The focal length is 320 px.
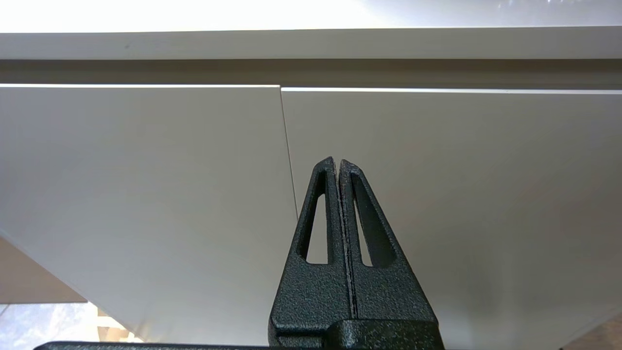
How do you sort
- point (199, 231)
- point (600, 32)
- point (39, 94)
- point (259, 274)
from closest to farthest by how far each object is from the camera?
point (600, 32)
point (39, 94)
point (199, 231)
point (259, 274)

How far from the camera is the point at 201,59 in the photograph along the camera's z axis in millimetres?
275

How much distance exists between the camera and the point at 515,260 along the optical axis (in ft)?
1.40

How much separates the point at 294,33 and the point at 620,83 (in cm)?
26.8

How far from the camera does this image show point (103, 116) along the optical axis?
1.082 feet

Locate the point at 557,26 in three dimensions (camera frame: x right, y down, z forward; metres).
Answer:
(0.181, -0.112, 0.228)

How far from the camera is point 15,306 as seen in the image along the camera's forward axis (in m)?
1.21

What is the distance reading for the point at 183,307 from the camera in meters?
0.69

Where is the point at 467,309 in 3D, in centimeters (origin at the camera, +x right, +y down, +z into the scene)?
(27.0, 22.5, 54.0)

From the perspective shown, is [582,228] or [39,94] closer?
[39,94]

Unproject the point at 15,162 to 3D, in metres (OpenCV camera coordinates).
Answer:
(-0.380, -0.022, 0.400)

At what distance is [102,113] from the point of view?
0.33 metres

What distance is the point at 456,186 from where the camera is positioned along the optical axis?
34.3 cm

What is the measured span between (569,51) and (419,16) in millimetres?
116

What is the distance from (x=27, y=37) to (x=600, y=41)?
0.47 m

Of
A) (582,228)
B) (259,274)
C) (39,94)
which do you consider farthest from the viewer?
(259,274)

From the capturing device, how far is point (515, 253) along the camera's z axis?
414 millimetres

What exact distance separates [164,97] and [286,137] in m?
0.12

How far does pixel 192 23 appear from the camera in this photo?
0.27m

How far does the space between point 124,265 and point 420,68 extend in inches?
23.18

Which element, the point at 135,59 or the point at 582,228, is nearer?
the point at 135,59

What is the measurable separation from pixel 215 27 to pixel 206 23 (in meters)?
0.01
